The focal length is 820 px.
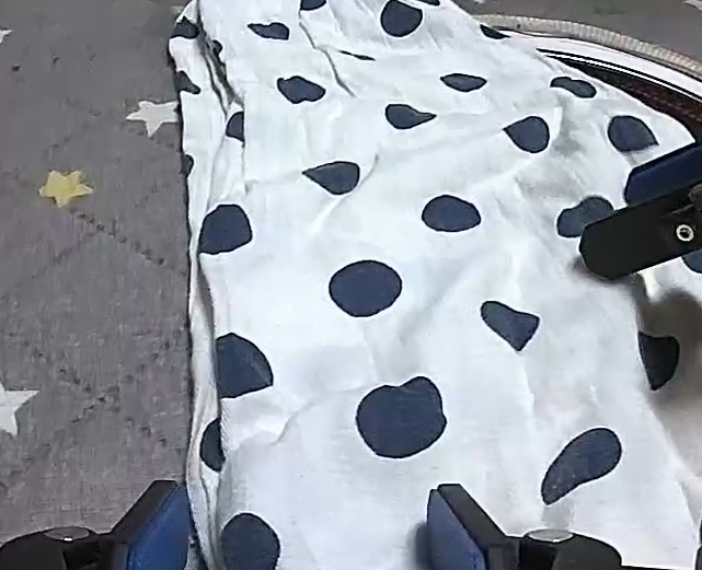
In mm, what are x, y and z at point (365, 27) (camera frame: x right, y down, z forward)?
(8, -128, 393)

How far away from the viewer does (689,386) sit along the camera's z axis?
200mm

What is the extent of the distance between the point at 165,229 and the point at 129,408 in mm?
80

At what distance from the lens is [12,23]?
0.404 metres

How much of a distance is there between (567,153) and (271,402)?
16.3cm

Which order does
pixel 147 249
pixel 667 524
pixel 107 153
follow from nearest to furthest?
pixel 667 524 → pixel 147 249 → pixel 107 153

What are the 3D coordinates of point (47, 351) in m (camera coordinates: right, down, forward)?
(-0.087, 0.019, 0.224)

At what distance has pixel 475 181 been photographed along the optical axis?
0.293 meters

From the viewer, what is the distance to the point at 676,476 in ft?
0.571

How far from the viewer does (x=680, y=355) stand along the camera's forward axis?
8.24 inches

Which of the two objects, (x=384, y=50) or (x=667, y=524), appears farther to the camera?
(x=384, y=50)

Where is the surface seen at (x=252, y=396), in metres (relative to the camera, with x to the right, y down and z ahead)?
(-0.024, 0.027, 0.195)

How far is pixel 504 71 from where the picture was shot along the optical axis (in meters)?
0.363

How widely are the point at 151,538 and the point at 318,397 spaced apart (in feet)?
0.235

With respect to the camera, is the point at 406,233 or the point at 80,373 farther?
the point at 406,233

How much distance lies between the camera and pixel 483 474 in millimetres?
175

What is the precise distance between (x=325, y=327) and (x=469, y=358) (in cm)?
4.1

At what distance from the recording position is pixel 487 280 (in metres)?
0.242

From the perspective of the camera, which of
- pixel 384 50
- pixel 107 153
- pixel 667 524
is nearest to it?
pixel 667 524

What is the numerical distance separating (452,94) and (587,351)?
166 mm

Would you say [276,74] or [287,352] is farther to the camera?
[276,74]

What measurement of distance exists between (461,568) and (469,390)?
7.5cm

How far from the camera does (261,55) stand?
0.347 m
